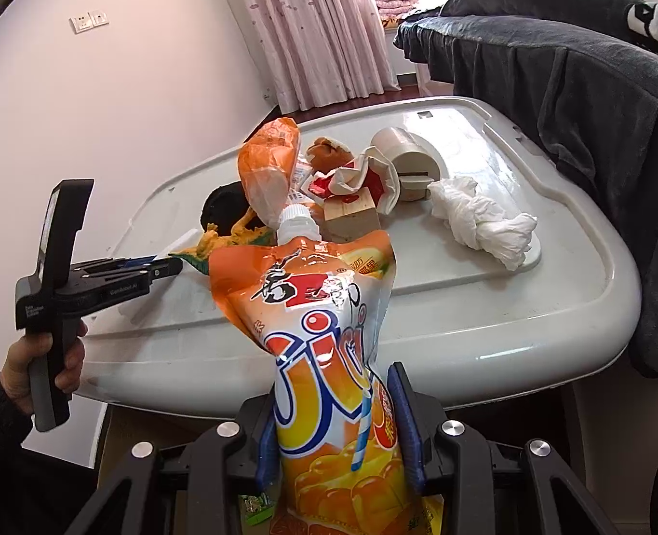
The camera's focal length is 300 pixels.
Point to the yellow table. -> This image doesn't seem to have a yellow table in it.
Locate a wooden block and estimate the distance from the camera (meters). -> (354,213), 0.191 metres
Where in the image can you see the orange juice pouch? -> (320,353)
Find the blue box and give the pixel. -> I can't answer that: there isn't a blue box in the photo.
